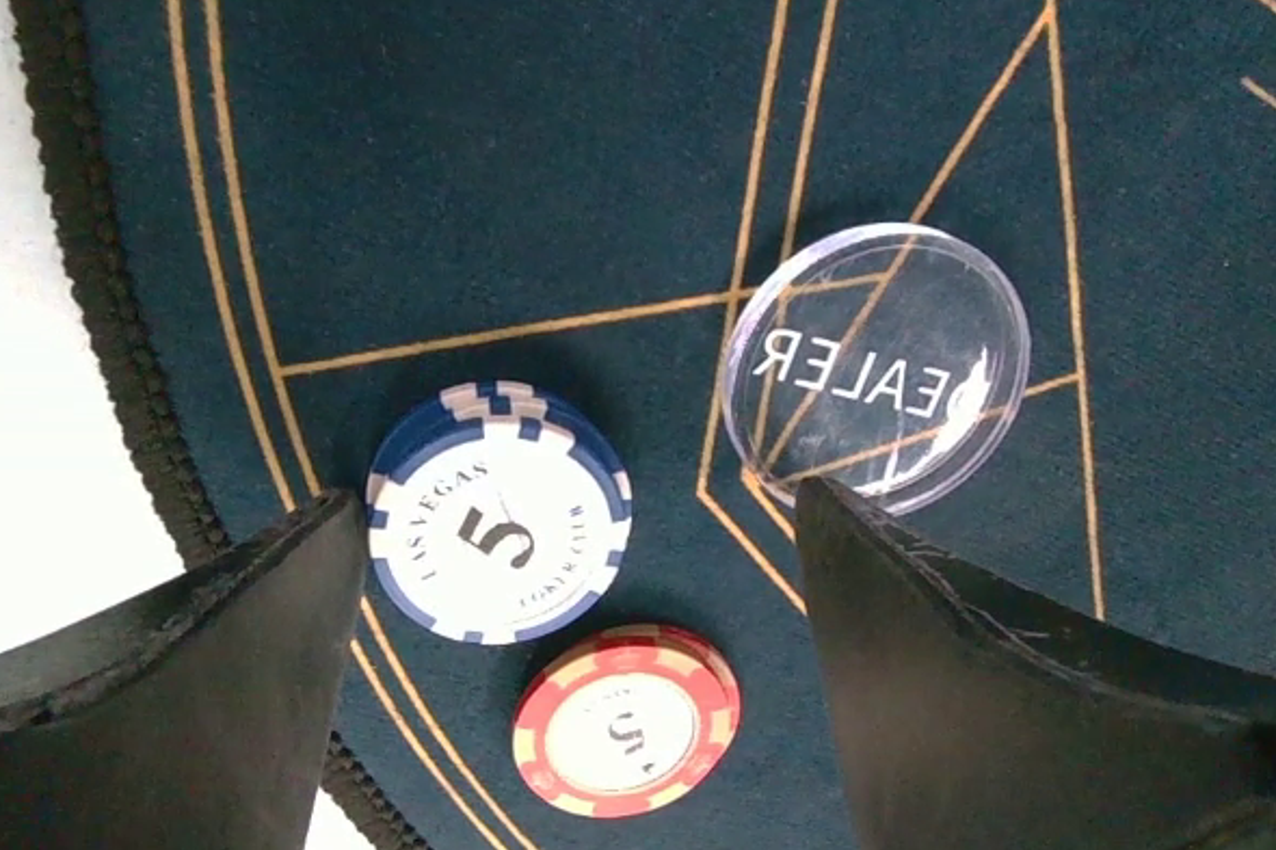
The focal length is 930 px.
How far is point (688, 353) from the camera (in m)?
0.148
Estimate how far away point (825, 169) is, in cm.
14.0
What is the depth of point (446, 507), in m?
0.141
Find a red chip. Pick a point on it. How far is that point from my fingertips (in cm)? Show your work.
Where the fingertips would meet: pixel (566, 500), depth ~ 14.9 cm
Red chip: pixel (626, 721), depth ~ 16.7 cm
Forward = object depth - fingertip depth = 16.7 - 14.9 = 1.8 cm
Right of the fingertips ~ 1.0 cm
Down from the fingertips ~ 4.2 cm
Straight-line distance = sqrt(forward**2 + right**2 + down**2) = sqrt(1.8**2 + 1.0**2 + 4.2**2) = 4.7 cm
